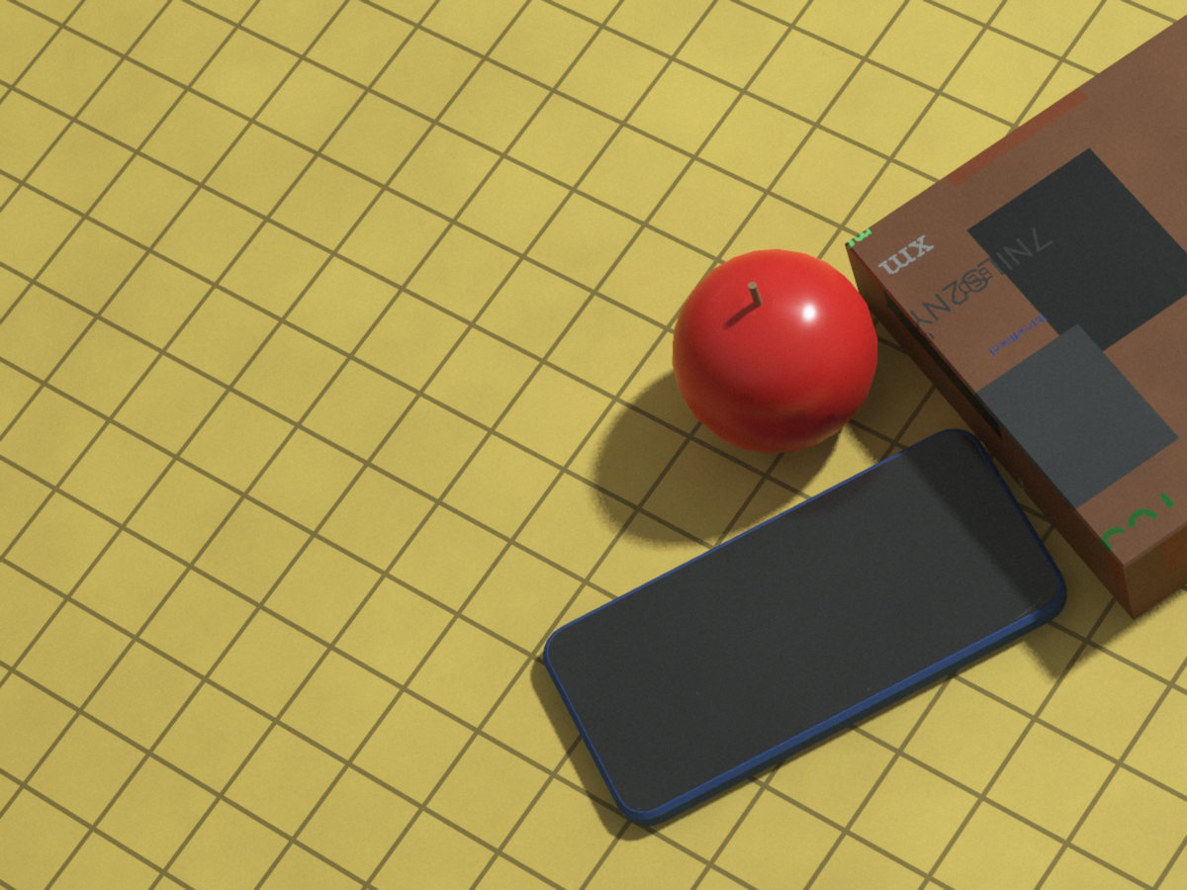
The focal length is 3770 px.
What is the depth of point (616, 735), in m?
1.110
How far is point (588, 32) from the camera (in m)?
1.247
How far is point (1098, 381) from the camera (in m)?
1.103
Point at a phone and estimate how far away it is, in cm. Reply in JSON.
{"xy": [802, 626], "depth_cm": 111.4}
